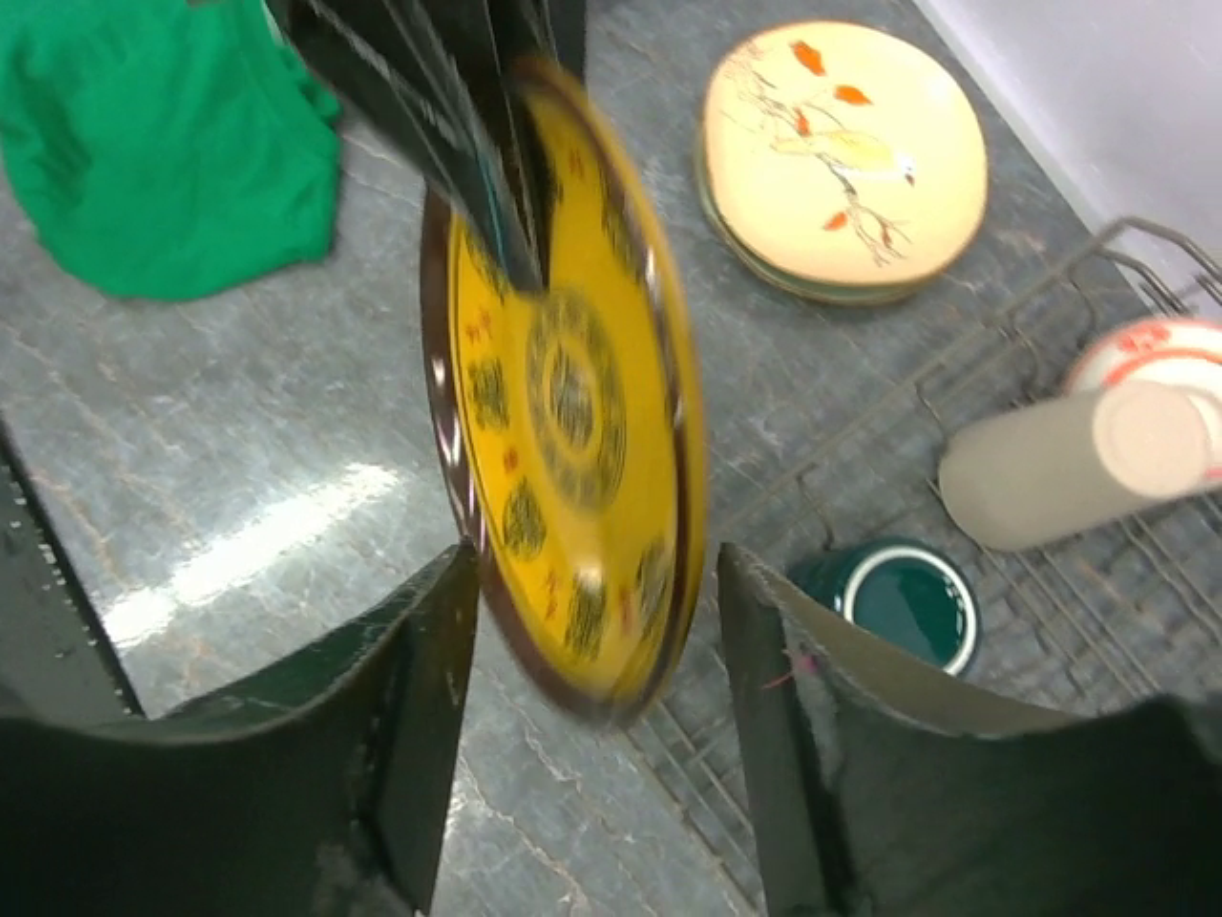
Does the left side of the frame lie nearer to the beige cup than the right side does?
Answer: no
Is a small leftward camera yaw a good way to centre the beige cup?
Answer: no
If you read the photo like a line of English text, does the dark green mug come after or before the middle?
Answer: after
Is the right half of the image free of the dark green mug?
Answer: no
